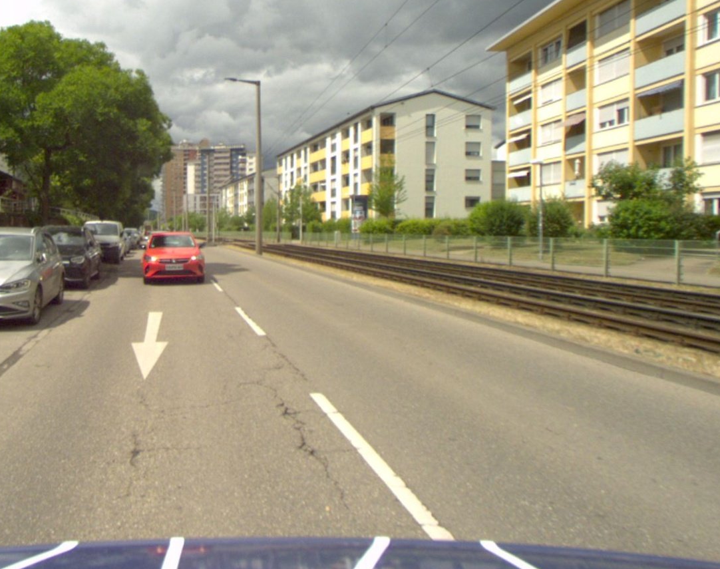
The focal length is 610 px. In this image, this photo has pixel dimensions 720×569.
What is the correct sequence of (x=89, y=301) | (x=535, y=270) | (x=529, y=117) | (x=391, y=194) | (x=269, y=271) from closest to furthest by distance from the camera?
(x=89, y=301)
(x=269, y=271)
(x=535, y=270)
(x=529, y=117)
(x=391, y=194)

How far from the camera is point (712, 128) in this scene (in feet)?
104

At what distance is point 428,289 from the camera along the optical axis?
56.9 feet

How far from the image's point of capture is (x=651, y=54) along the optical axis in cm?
3543

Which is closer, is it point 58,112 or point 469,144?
point 58,112

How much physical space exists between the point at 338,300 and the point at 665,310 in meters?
6.25

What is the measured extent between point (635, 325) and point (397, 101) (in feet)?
177

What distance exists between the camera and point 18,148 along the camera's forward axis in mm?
16055

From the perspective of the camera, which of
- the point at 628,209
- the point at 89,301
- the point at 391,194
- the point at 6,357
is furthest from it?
the point at 391,194

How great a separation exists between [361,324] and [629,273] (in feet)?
45.7

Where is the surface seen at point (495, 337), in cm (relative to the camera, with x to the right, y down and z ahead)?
(164, 68, 928)

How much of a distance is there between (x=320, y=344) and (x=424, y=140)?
190 feet

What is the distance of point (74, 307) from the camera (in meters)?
11.8

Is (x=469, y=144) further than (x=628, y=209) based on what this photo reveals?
Yes

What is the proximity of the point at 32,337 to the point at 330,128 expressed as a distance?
231 feet

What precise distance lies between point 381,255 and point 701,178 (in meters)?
13.3

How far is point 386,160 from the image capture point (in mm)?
62903

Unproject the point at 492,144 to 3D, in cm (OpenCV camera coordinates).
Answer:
(1199, -1423, 6653)

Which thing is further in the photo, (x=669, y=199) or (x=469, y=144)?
(x=469, y=144)

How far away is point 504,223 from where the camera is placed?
33.7 m

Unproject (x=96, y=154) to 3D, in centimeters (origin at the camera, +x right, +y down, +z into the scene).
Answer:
(-805, -396, 1697)

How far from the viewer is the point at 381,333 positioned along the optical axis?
30.7 ft

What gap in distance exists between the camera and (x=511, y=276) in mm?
22159
